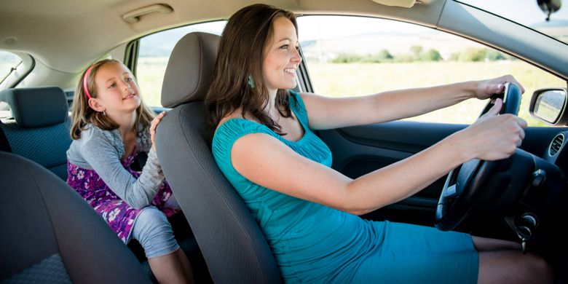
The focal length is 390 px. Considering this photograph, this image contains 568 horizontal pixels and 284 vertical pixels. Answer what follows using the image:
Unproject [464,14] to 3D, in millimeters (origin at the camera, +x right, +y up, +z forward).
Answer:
(793, 557, 1729)

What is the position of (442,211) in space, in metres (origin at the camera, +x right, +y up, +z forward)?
(0.53, -0.23, 1.32)

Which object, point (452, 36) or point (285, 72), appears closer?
point (285, 72)

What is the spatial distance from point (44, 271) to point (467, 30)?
1.76m

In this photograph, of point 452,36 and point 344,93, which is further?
point 344,93

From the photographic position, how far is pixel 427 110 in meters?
1.65

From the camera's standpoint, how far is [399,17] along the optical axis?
1937 millimetres

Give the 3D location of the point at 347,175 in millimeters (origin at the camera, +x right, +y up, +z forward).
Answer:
(378, -196, 2338)

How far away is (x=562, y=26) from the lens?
5.62 ft

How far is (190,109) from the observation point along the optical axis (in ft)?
4.69

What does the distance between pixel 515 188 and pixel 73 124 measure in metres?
1.93

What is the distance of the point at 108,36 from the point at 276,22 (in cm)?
194

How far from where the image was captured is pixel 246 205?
1.33m

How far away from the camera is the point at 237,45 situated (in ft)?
4.60

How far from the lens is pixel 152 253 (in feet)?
5.16

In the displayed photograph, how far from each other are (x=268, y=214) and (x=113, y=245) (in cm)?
51

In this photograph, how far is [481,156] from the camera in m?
0.97

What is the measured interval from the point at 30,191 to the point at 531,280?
53.1 inches

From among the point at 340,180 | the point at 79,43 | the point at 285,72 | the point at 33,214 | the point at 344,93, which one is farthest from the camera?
the point at 344,93

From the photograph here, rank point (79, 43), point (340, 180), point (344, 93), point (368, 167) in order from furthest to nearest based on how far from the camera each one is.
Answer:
1. point (344, 93)
2. point (79, 43)
3. point (368, 167)
4. point (340, 180)

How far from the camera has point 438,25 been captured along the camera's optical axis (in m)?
1.81

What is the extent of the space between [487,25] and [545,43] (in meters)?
0.23
